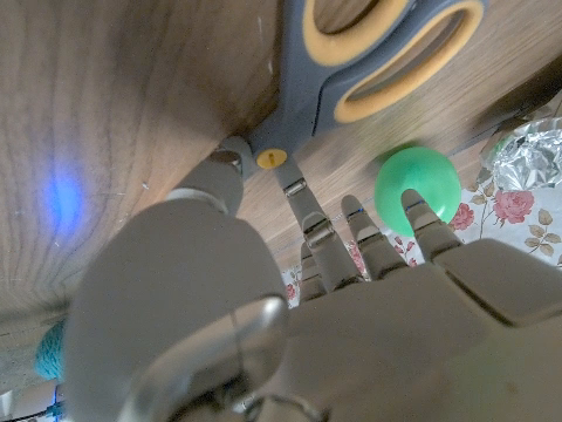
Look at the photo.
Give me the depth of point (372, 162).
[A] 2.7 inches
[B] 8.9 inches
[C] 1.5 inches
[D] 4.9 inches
[B]
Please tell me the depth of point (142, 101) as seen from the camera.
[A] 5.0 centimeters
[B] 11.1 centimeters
[B]
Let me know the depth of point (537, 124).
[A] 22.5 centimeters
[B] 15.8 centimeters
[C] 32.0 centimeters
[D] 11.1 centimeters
[B]
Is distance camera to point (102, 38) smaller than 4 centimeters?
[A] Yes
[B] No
[B]
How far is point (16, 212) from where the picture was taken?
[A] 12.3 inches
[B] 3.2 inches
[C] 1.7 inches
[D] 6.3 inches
[D]
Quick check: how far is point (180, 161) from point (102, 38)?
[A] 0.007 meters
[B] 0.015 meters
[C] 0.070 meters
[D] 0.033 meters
[C]
